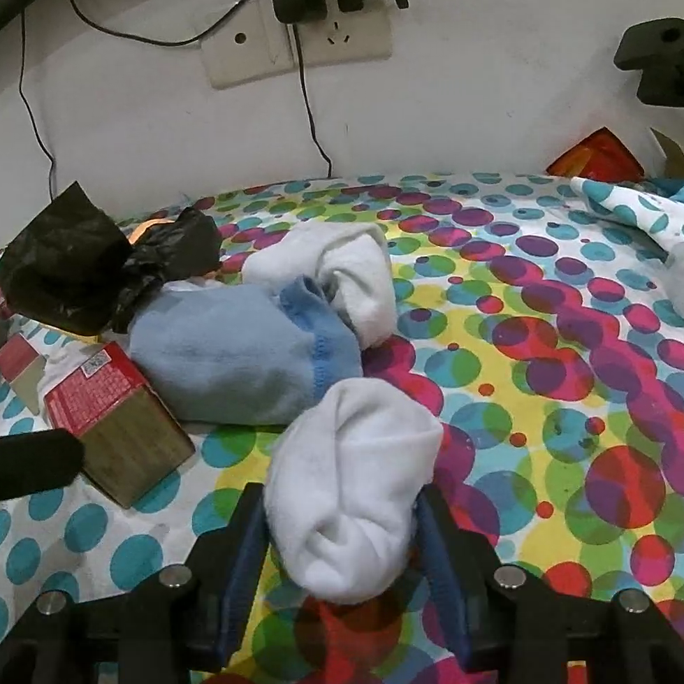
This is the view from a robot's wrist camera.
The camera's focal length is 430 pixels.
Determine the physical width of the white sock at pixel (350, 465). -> About 3.8 centimeters.
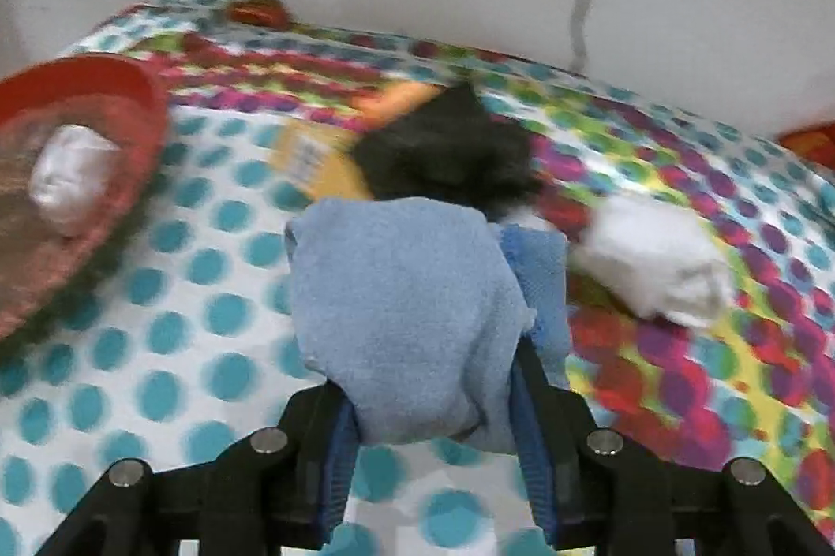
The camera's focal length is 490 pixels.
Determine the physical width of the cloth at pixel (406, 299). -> About 5.3 centimeters.
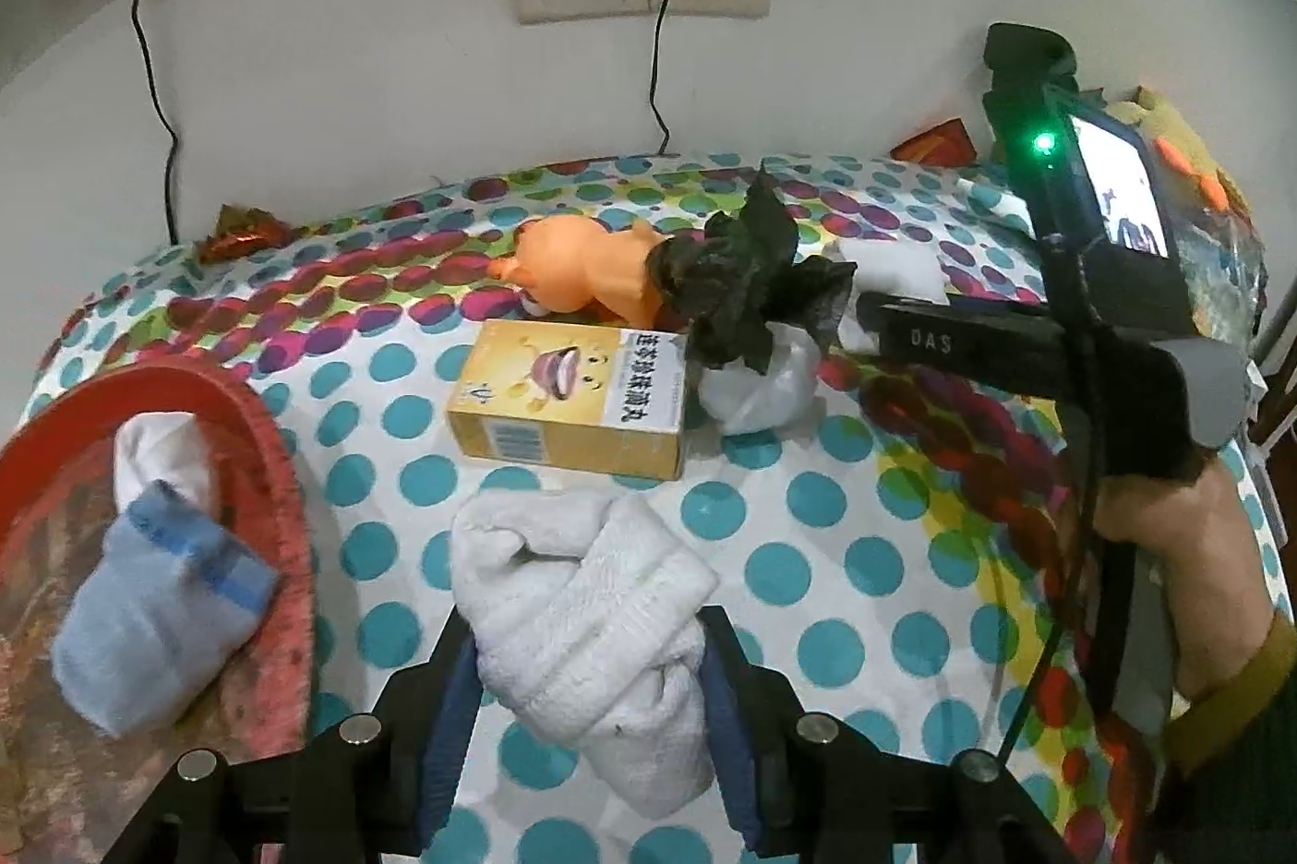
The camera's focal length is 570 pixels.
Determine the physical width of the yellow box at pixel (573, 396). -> About 5.8 centimeters.
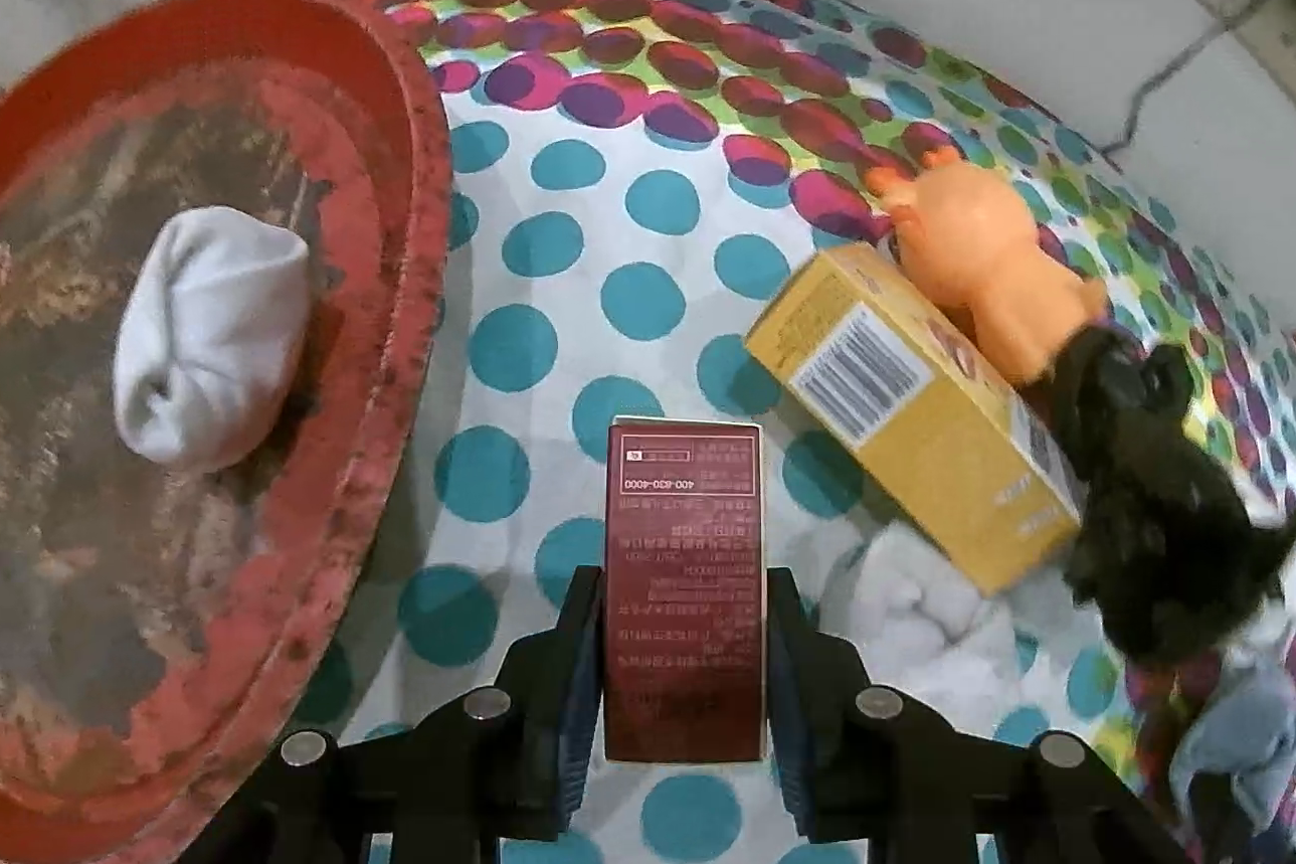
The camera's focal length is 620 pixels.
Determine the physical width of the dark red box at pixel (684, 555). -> About 2.8 centimeters.
